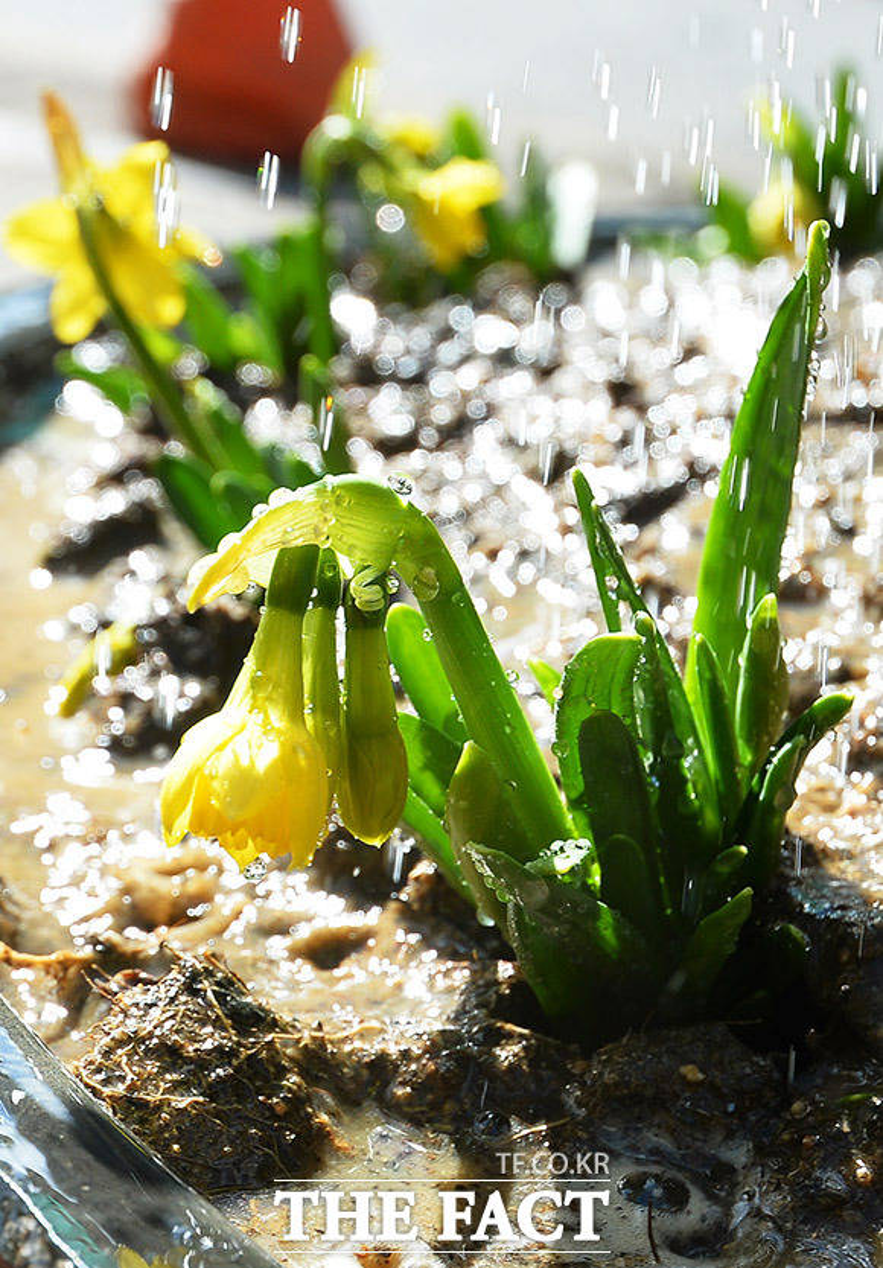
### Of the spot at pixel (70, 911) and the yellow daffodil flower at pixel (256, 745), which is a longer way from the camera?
the spot at pixel (70, 911)

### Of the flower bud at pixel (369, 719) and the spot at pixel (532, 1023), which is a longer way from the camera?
the spot at pixel (532, 1023)

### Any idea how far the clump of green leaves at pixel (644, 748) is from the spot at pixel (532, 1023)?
0.052 meters

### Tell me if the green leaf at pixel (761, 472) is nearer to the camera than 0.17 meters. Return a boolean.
false

